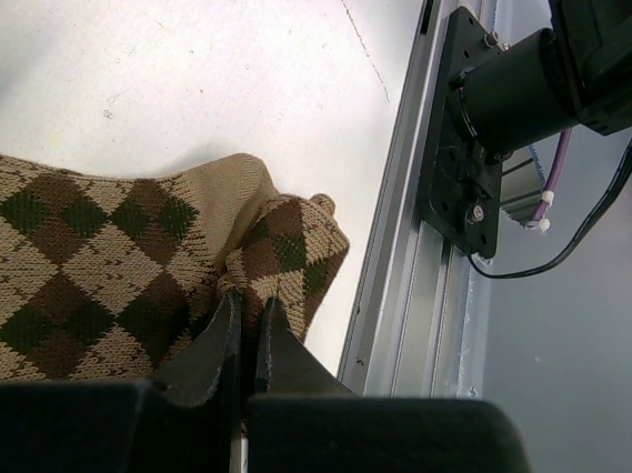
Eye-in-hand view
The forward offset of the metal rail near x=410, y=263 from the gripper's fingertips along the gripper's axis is 2.8 in.
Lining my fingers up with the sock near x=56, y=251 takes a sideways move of 2.5 in to the left.
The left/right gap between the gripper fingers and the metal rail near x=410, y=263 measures 3.2 in to the right.
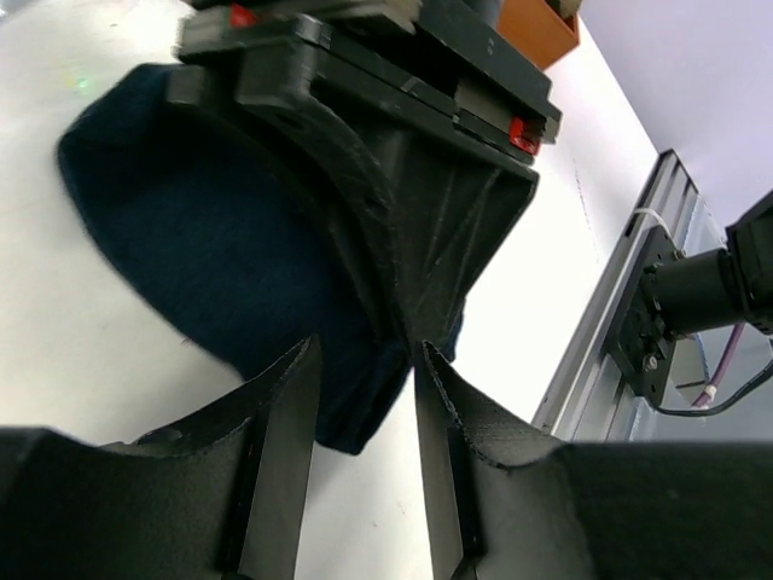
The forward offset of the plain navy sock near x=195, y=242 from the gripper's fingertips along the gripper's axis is 1.8 in.
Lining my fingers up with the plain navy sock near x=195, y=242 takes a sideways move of 2.6 in to the left.
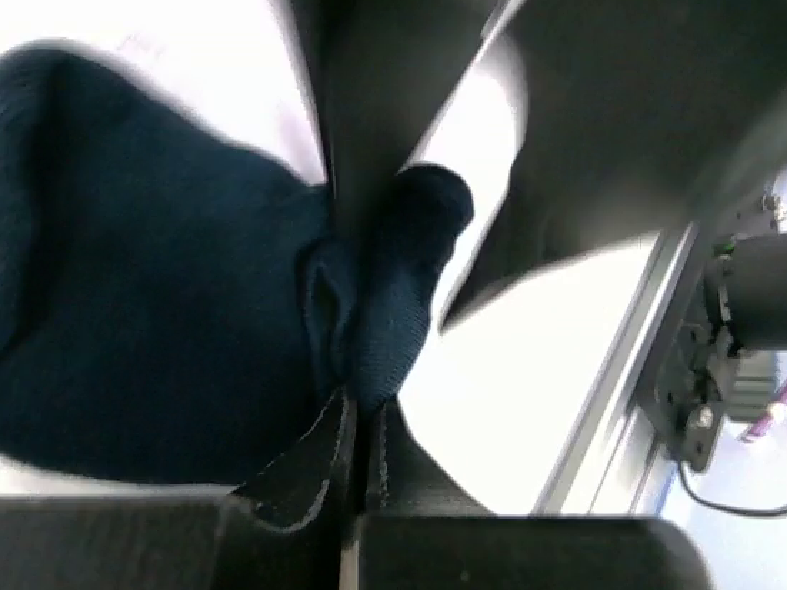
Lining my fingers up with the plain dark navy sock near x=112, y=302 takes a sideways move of 2.2 in to the left.
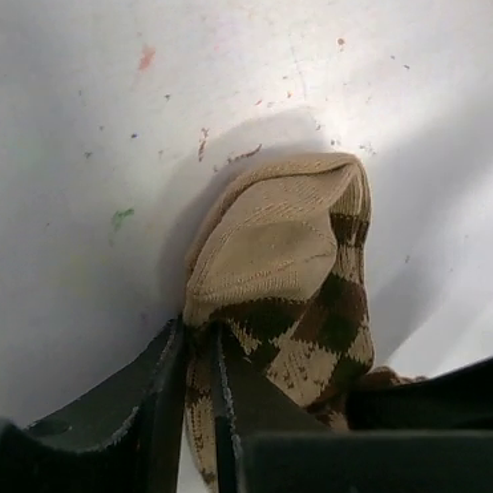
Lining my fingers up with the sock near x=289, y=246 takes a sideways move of 1.0 in to the right.
